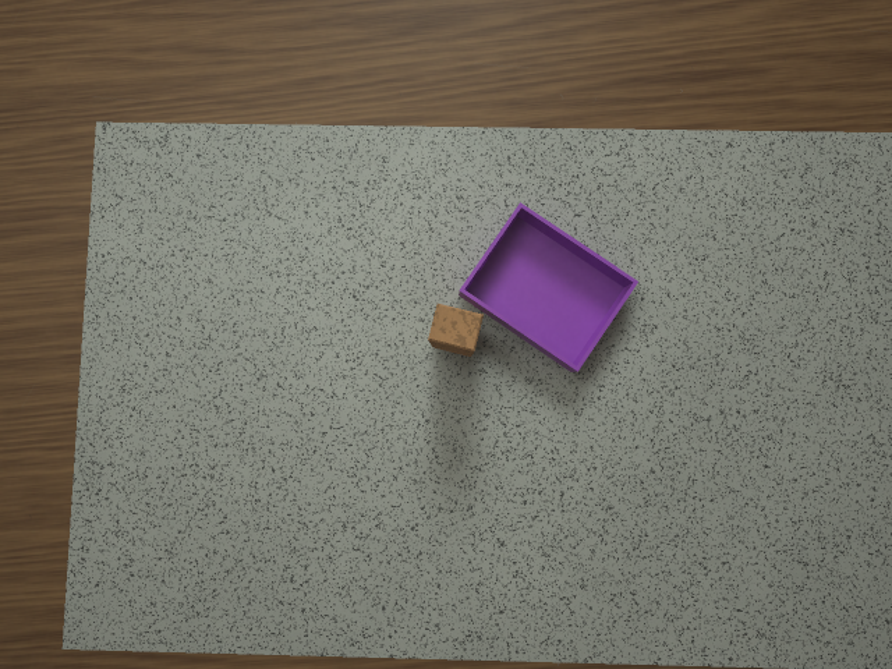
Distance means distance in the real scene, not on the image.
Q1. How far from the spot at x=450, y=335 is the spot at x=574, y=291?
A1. 90 mm.

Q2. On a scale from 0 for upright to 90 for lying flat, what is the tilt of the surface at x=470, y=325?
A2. 89°.

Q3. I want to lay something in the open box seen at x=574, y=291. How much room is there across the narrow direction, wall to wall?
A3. 50 mm.

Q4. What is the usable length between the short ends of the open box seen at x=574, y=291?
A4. 66 mm.

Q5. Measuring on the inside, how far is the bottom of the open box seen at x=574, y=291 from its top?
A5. 17 mm.

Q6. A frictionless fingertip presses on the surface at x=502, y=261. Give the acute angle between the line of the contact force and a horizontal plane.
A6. 90°.

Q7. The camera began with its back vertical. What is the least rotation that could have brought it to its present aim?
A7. 86°.

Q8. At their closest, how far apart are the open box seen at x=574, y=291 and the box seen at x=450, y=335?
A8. 8 mm.

